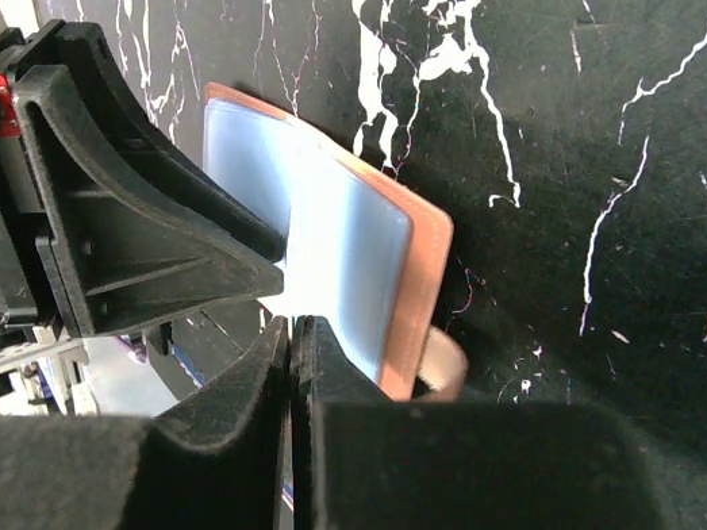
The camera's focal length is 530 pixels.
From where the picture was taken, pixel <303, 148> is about 8.1in away.
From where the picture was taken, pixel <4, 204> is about 6.4in away.
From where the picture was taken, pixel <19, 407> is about 49.0in away.
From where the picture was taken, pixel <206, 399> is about 3.3in away.
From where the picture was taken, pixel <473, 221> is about 6.4in away.
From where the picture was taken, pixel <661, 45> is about 4.5in away.
